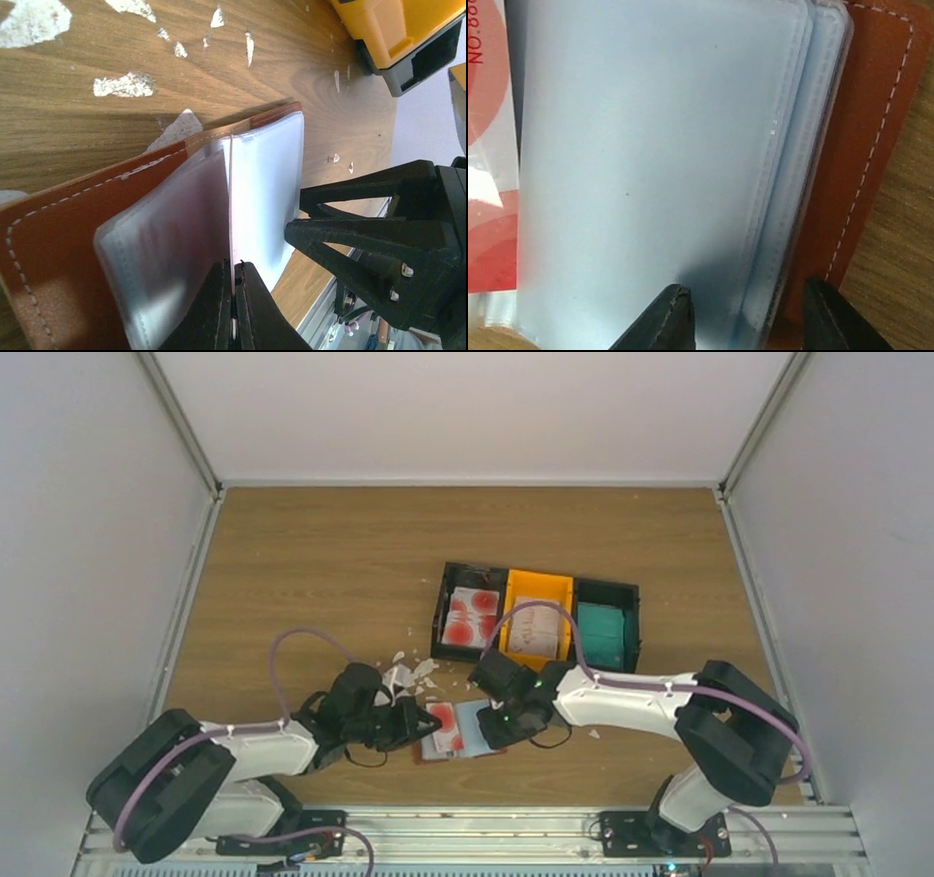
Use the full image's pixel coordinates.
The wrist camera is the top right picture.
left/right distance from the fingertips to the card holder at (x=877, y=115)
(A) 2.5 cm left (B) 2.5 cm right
B
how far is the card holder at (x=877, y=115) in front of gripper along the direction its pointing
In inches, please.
0.3 in
